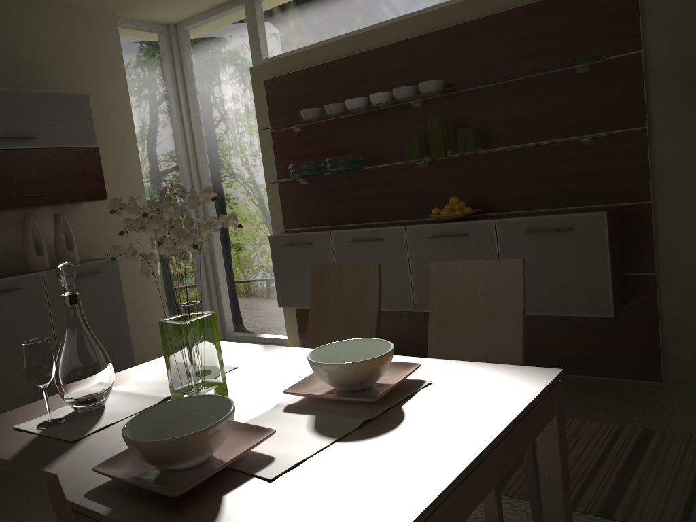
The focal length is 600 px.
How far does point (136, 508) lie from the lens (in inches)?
44.1

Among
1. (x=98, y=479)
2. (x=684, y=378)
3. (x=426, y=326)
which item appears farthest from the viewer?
(x=426, y=326)

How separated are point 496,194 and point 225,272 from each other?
2900mm

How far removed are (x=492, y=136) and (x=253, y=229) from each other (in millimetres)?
2446

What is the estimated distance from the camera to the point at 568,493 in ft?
5.26

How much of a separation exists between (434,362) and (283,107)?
11.3ft

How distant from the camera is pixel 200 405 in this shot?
1374mm

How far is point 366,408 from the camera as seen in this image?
1.46m

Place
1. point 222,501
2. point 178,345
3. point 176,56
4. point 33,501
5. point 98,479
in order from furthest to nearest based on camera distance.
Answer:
point 176,56 → point 178,345 → point 98,479 → point 222,501 → point 33,501

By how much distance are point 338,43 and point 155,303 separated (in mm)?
2667

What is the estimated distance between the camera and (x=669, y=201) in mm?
3308

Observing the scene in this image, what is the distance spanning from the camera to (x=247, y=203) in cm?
542

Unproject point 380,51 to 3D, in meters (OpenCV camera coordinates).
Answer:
(0.22, -1.45, 4.17)

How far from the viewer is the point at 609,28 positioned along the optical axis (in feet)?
10.8

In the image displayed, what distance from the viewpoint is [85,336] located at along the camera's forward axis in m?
1.69

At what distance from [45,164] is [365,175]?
2.23m

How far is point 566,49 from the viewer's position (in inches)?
136

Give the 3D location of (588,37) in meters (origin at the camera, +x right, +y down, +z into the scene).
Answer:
(1.34, -1.25, 3.37)

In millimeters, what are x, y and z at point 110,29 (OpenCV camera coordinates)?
(-1954, -1904, 4959)

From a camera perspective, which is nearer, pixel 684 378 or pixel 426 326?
pixel 684 378

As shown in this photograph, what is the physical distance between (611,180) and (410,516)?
9.68ft

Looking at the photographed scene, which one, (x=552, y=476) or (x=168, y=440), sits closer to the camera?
(x=168, y=440)

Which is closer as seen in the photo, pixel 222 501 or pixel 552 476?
pixel 222 501
